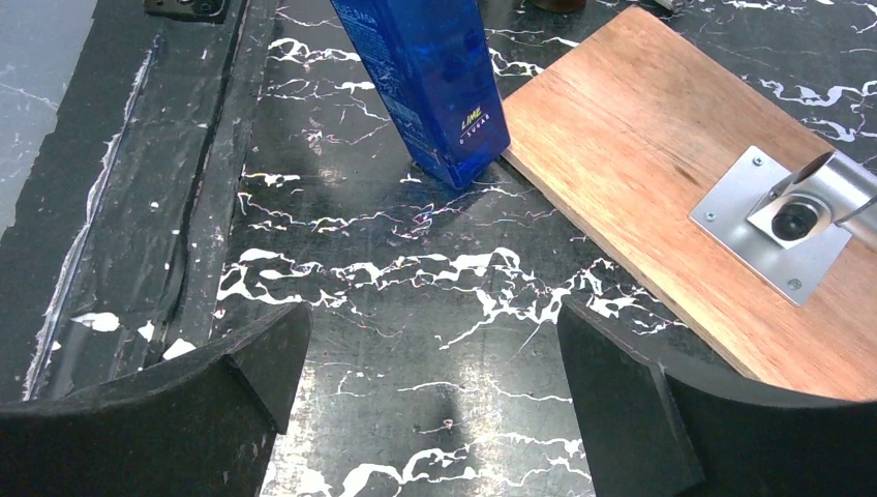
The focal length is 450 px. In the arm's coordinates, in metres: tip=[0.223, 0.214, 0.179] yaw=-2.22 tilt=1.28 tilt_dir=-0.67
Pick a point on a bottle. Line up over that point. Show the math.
Bottle: pixel (418, 40)
Spot straight below the gripper: (413, 378)
Gap right in the image ~ -0.005 m
Gap up in the image ~ 0.159 m
Image right, in the arm's axes = (cos(yaw), sin(yaw)) = (cos(-2.22), sin(-2.22)) = (-0.605, -0.797)
Image up, in the arm's axes = (-sin(yaw), cos(yaw)) = (0.797, -0.605)
Move = gap right * image right + gap up * image up = -0.005 * (-0.605, -0.797) + 0.159 * (0.797, -0.605) = (0.130, -0.092) m
Goal = tip + move = (0.223, 0.214) + (0.130, -0.092) = (0.353, 0.122) m
Length of the move = sqrt(0.130**2 + (-0.092)**2) = 0.159 m
Lined up before the move (within 0.02 m)? 0.159 >= 0.02, so no
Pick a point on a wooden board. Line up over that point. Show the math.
Wooden board: pixel (634, 119)
Spot straight below the gripper: (413, 378)
Gap right in the image ~ 0.182 m
Gap up in the image ~ 0.210 m
Image right, in the arm's axes = (cos(yaw), sin(yaw)) = (cos(-2.22), sin(-2.22)) = (-0.605, -0.797)
Image up, in the arm's axes = (-sin(yaw), cos(yaw)) = (0.797, -0.605)
Move = gap right * image right + gap up * image up = 0.182 * (-0.605, -0.797) + 0.210 * (0.797, -0.605) = (0.057, -0.272) m
Goal = tip + move = (0.223, 0.214) + (0.057, -0.272) = (0.280, -0.058) m
Length of the move = sqrt(0.057**2 + (-0.272)**2) = 0.278 m
Lined up before the move (within 0.02 m)? 0.278 >= 0.02, so no
